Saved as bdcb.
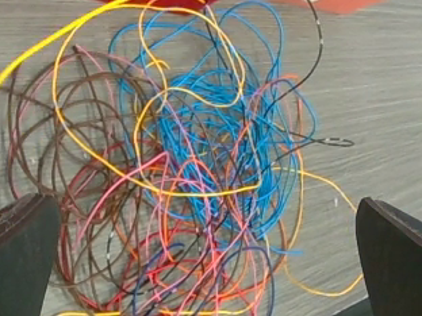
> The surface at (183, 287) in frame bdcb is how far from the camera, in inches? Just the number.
14.7
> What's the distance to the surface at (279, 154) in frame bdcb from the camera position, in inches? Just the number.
17.9
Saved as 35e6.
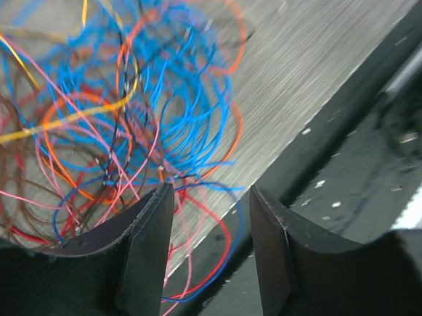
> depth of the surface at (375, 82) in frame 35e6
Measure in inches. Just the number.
12.6
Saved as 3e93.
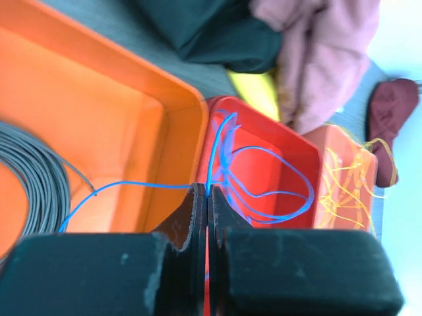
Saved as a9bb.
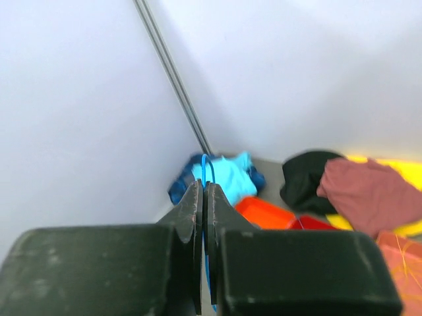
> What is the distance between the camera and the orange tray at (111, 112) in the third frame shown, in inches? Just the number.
8.0
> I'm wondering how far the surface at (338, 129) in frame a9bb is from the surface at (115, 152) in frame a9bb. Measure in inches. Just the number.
26.8
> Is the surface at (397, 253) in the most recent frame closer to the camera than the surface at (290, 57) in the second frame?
No
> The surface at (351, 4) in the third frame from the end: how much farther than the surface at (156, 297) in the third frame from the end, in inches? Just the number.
7.1
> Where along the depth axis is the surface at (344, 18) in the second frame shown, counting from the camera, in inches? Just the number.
11.3
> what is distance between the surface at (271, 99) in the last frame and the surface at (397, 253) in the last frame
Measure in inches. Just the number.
20.1
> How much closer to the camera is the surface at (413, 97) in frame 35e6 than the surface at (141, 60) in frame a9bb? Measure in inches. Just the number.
21.7
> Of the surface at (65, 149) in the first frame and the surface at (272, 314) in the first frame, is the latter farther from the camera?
Yes
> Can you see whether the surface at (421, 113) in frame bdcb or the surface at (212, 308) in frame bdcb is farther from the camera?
surface at (421, 113) in frame bdcb
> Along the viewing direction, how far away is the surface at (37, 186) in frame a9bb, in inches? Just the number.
26.6
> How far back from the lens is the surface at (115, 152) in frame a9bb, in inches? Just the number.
32.9
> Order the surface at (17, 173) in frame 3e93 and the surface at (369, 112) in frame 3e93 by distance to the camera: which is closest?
surface at (17, 173) in frame 3e93
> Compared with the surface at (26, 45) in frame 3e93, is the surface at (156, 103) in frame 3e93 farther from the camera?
Yes
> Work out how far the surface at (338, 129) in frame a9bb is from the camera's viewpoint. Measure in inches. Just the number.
28.6
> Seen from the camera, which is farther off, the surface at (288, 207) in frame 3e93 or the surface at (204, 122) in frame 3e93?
surface at (288, 207) in frame 3e93
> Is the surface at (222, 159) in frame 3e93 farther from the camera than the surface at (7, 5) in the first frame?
No
